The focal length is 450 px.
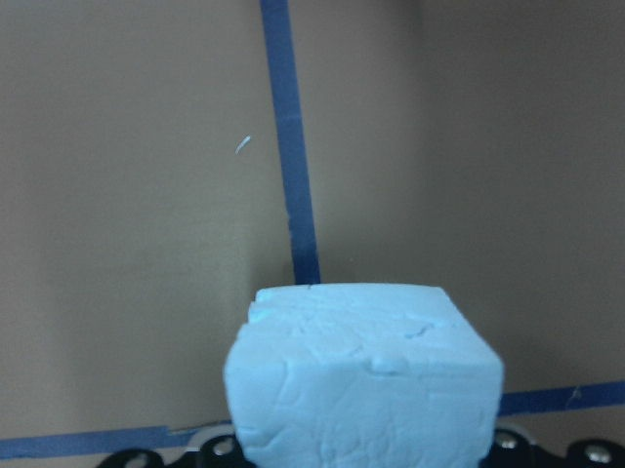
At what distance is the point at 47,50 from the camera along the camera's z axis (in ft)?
0.548

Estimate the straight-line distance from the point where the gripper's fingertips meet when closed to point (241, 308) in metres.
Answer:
0.054

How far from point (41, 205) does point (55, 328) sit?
50mm

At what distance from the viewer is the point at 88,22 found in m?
0.165

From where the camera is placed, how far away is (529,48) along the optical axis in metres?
0.164

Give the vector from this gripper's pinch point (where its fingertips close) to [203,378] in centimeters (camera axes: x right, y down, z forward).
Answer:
(-5.8, 0.1, 2.4)

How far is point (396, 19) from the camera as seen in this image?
0.535ft

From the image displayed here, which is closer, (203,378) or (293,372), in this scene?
(293,372)

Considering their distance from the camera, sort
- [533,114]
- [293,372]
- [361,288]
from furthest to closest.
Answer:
[533,114] > [361,288] > [293,372]

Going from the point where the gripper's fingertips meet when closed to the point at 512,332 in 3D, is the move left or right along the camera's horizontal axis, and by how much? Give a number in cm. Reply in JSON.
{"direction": "right", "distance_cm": 6.5}

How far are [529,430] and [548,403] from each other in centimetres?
1.4

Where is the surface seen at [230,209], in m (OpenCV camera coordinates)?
(-0.032, -0.010, 0.174)

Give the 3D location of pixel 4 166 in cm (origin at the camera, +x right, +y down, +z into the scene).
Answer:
(-11.9, -2.7, 17.3)

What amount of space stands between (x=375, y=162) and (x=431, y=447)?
0.102 metres

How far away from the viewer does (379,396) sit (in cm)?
10.2

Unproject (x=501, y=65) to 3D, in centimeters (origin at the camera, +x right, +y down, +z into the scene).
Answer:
(6.8, -6.2, 16.5)

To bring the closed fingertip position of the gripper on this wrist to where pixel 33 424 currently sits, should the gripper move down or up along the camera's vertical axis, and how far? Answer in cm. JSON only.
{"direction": "down", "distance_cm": 2.1}

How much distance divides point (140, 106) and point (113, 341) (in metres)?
0.093

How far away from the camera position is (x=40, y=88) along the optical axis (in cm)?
16.9

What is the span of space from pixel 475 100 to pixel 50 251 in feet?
0.566

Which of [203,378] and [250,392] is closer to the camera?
[250,392]

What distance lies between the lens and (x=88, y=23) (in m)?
0.165

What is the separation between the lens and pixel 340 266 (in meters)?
0.176

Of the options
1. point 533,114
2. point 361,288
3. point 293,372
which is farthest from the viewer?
point 533,114

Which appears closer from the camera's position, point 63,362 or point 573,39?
point 573,39

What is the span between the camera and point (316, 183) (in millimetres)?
172
